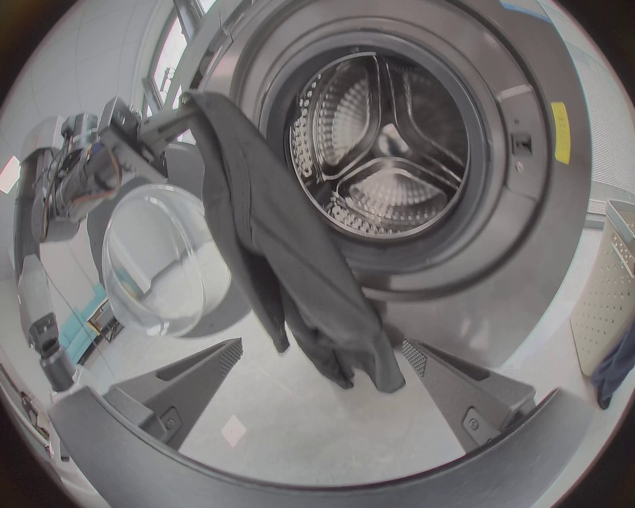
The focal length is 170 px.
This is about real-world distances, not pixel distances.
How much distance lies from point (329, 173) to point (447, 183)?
0.35 meters

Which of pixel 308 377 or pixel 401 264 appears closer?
pixel 401 264

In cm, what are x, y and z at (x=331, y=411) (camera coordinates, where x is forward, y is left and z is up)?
(33.8, -3.3, -39.5)

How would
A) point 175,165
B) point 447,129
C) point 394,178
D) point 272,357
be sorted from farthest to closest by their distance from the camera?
1. point 272,357
2. point 394,178
3. point 447,129
4. point 175,165

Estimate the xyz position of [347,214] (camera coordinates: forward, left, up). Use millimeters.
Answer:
(545, -94, 131)

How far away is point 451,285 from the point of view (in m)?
0.21

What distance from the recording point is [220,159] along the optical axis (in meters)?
0.11

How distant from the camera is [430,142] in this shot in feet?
1.05

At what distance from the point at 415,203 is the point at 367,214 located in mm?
153

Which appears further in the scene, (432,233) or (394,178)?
(394,178)

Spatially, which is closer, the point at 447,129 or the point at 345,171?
the point at 447,129

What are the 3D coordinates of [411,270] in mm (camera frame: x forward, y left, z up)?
(241, -141, -24)

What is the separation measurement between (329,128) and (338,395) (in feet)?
2.45

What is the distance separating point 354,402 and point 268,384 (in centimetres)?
27.6

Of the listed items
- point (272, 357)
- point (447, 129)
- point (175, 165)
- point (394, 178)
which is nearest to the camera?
point (175, 165)

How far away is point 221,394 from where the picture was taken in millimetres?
454

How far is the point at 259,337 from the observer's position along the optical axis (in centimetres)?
64.1

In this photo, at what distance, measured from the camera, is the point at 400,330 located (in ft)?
1.11

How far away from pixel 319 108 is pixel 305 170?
19.5 centimetres

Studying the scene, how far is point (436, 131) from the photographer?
299mm

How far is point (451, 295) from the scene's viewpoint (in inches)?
8.48

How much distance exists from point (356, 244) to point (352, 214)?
0.819ft

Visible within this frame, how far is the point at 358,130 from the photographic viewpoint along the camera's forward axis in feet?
1.29
